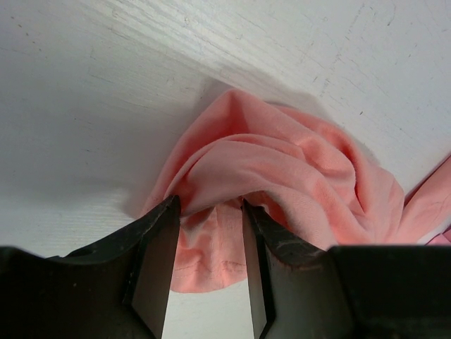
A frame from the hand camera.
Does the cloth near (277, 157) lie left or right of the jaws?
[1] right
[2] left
[1]
